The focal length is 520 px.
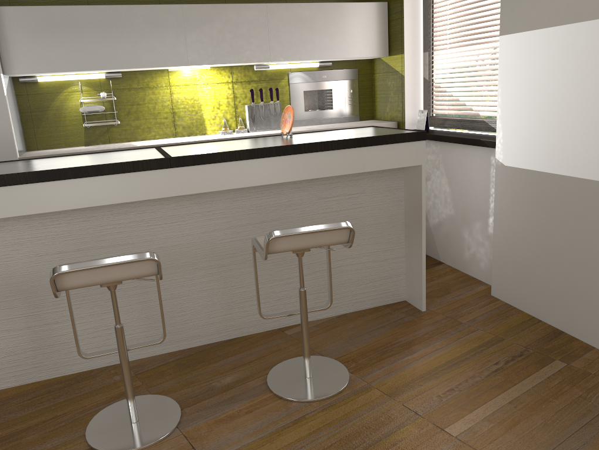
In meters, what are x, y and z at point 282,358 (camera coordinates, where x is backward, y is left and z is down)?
(-2.86, 0.09, 0.73)

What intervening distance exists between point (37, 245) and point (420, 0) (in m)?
3.37

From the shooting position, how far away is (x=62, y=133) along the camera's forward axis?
13.2 ft

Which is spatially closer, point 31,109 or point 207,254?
point 207,254

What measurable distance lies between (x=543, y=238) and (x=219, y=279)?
1.88 m

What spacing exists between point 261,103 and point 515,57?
2063 mm

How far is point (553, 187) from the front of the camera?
287 centimetres

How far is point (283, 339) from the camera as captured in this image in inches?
121

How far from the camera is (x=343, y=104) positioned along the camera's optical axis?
4.76 meters

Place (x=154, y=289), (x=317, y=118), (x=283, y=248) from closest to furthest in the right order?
(x=283, y=248)
(x=154, y=289)
(x=317, y=118)

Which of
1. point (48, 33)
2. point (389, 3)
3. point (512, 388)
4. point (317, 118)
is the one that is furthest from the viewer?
point (317, 118)

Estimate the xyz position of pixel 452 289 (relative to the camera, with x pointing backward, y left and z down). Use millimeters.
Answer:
(-3631, -1065, 451)

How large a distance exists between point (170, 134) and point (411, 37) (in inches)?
83.6

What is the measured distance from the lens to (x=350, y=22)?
428 centimetres

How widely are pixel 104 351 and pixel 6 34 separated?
93.1 inches

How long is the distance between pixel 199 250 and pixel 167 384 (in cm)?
73

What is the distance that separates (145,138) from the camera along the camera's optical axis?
4245mm

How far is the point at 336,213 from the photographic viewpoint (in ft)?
10.5

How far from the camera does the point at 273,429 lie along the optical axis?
2274mm

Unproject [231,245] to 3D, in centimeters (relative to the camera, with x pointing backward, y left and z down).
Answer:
(-300, 39, 12)

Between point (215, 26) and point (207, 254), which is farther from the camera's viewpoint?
point (215, 26)

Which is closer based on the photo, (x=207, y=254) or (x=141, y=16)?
(x=207, y=254)

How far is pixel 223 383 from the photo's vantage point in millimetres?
2655
